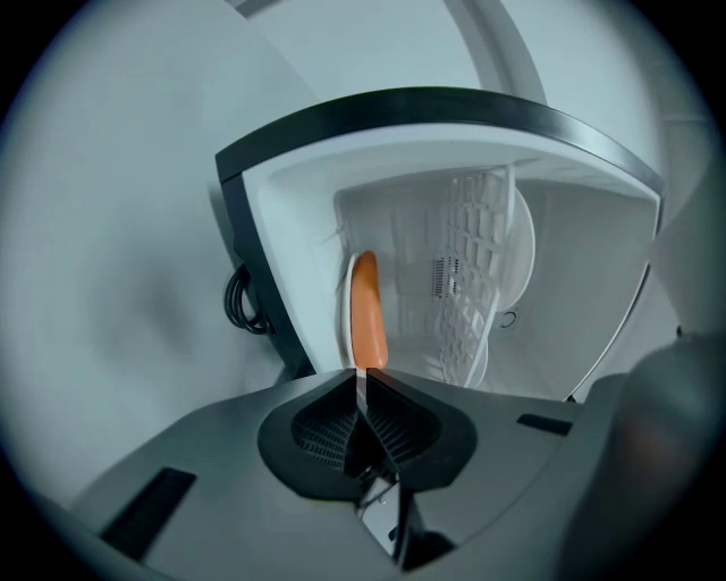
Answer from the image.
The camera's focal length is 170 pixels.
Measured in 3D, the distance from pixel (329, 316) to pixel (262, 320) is 2.7 in.
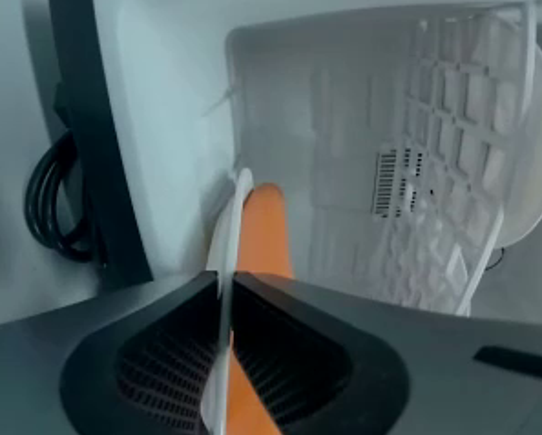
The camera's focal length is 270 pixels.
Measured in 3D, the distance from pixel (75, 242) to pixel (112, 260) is 1.2 in.
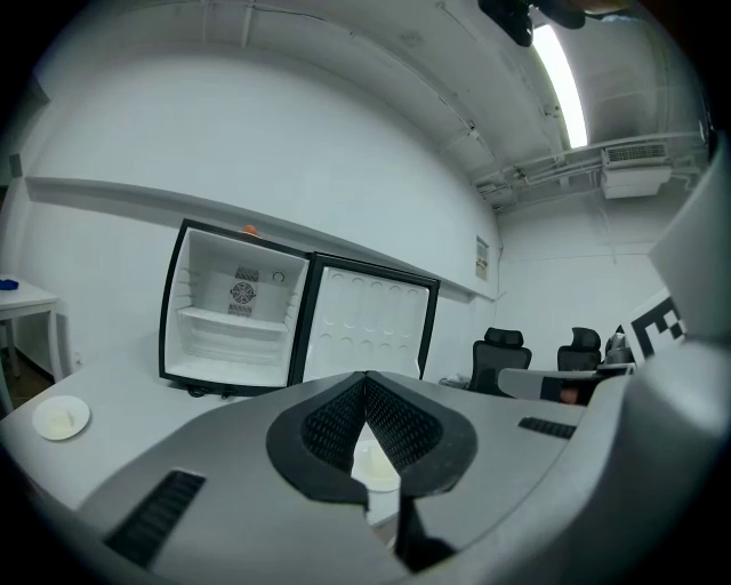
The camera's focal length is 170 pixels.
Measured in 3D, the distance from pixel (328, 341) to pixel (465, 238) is 76.7 in.
